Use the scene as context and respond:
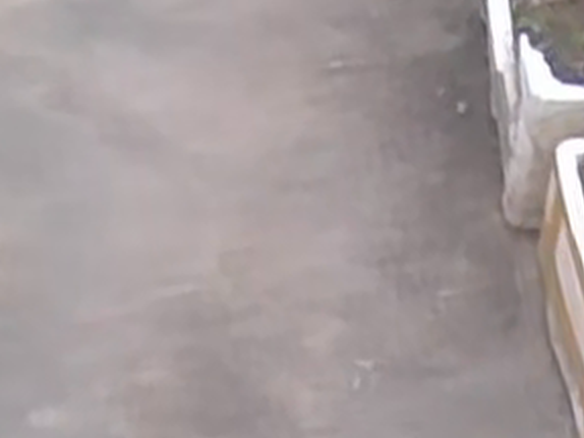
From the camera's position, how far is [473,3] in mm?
2042

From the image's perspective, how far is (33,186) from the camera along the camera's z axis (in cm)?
172.8

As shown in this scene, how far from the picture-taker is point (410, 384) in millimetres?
1586

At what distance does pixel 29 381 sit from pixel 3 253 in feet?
0.603

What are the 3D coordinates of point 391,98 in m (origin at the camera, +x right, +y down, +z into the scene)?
(0.130, -0.157, 1.904)

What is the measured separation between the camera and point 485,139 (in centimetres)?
186.8

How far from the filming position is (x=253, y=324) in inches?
64.35

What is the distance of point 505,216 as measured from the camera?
5.774 feet

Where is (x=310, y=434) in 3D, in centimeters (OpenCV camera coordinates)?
(2.0, 22.6, 154.4)

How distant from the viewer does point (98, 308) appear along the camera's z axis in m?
1.616

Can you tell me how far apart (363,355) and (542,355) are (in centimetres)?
19.8

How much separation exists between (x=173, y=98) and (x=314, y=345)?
412 millimetres

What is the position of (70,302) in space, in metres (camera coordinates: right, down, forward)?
(-0.243, 0.091, 1.613)

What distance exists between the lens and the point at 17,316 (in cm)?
160.4

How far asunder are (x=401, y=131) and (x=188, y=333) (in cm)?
42.5

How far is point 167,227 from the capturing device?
1715 mm

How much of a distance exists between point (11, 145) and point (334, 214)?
40.0cm
